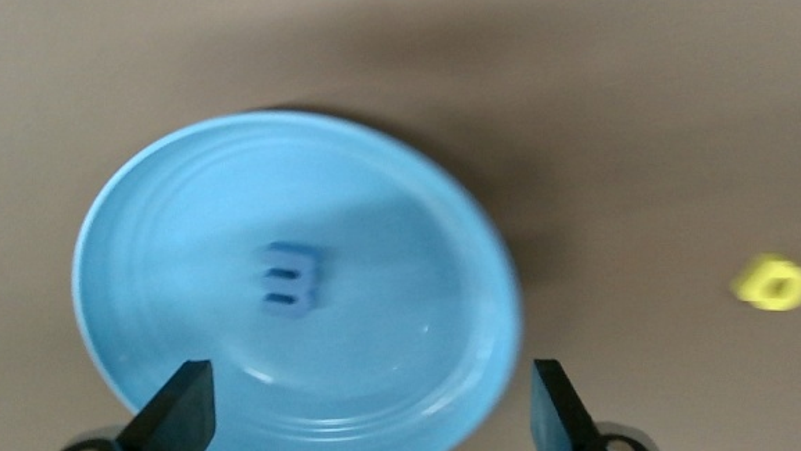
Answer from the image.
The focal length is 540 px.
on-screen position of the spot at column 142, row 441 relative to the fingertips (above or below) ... below
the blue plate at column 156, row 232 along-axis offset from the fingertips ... 8.0cm
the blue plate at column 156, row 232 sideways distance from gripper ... left 10.4cm
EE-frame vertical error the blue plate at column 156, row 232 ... up 2.6cm
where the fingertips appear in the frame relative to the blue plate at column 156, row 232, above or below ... below
